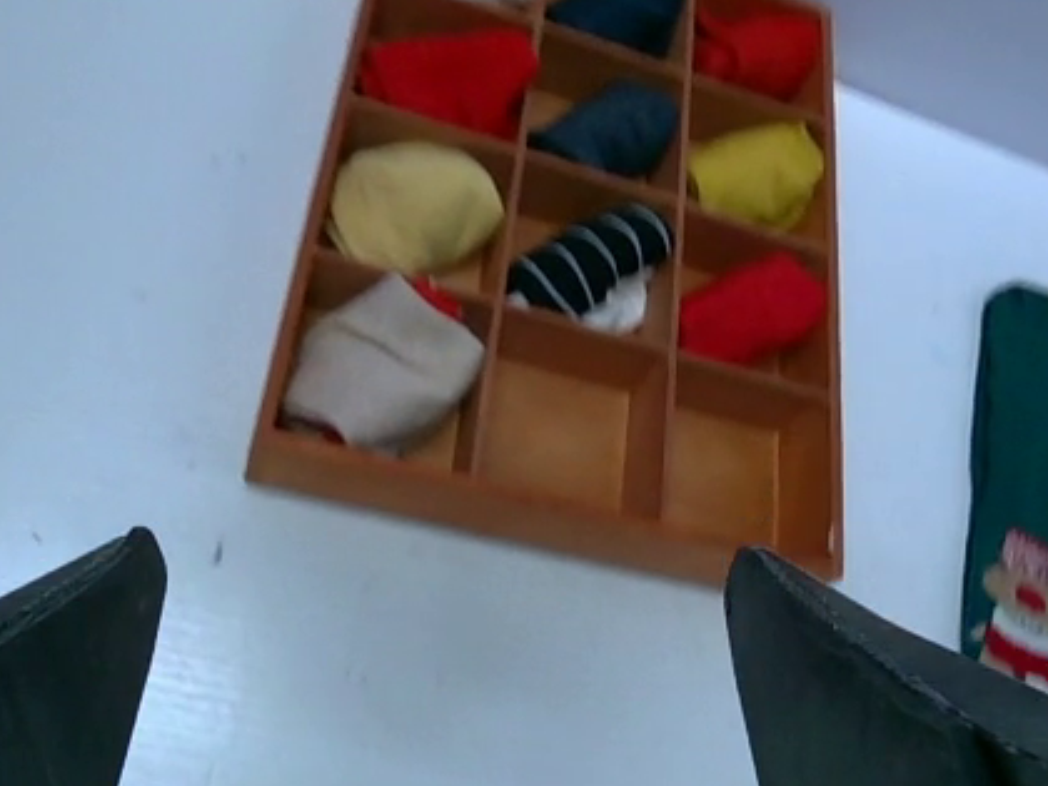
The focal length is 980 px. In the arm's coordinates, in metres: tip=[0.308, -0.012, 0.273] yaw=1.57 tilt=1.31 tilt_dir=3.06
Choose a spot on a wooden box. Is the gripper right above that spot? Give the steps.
Wooden box: pixel (605, 447)
Spot straight below the gripper: (264, 752)
Offset right in the picture ~ 0.146 m
Offset up in the picture ~ 0.146 m
Picture right, in the arm's axes = (cos(yaw), sin(yaw)) = (cos(1.57), sin(1.57)) = (0.001, 1.000)
Picture up, in the arm's axes = (-sin(yaw), cos(yaw)) = (-1.000, 0.001)
Move = offset right * picture right + offset up * picture up = 0.146 * (0.001, 1.000) + 0.146 * (-1.000, 0.001) = (-0.146, 0.146) m
Target = tip + move = (0.308, -0.012) + (-0.146, 0.146) = (0.162, 0.134) m
Length of the move = sqrt((-0.146)**2 + 0.146**2) = 0.206 m
Lined up (within 0.02 m)? 0.206 >= 0.02, so no
